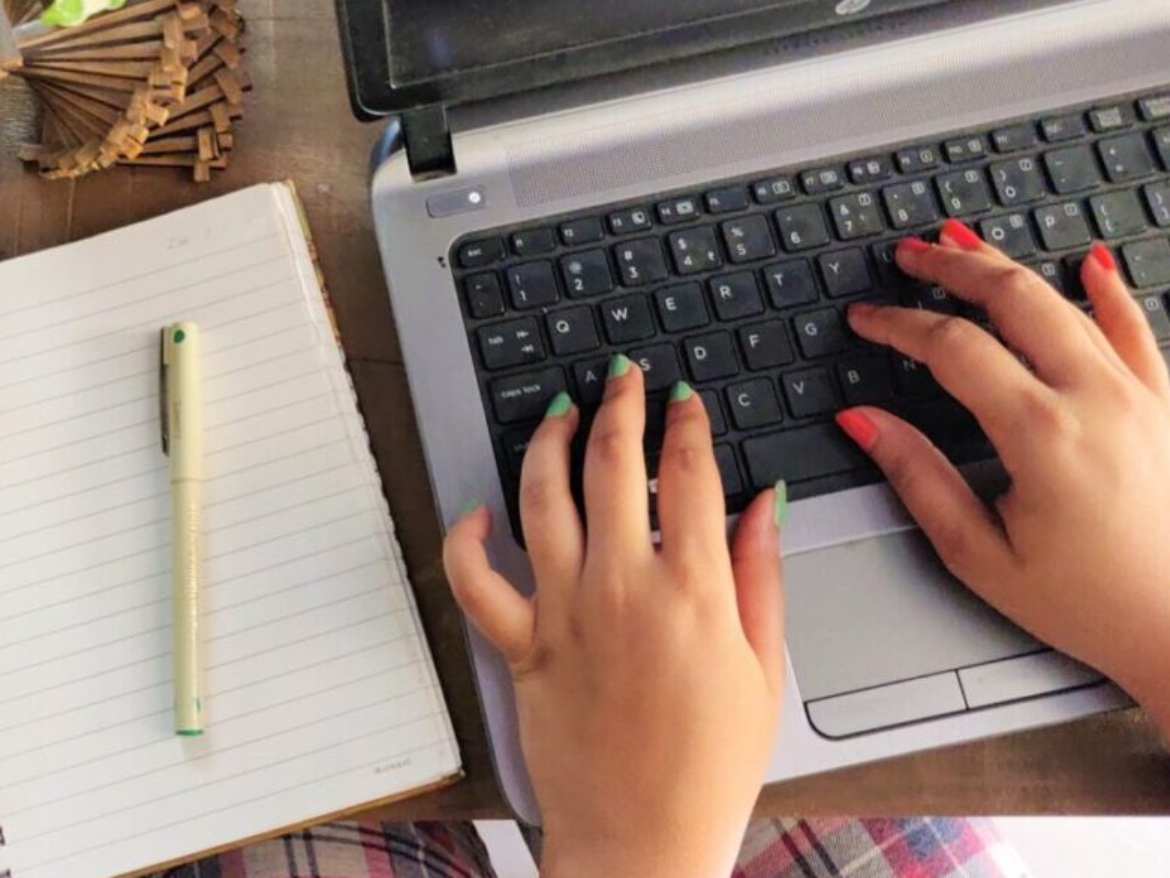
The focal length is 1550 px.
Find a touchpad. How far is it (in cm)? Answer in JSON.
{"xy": [886, 616], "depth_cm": 50.4}
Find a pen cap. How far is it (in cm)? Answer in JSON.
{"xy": [183, 399], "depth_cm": 53.5}
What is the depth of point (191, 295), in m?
0.555
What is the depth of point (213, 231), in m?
0.559
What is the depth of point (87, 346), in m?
0.552
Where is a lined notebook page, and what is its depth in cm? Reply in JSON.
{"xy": [104, 547], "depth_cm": 53.1}
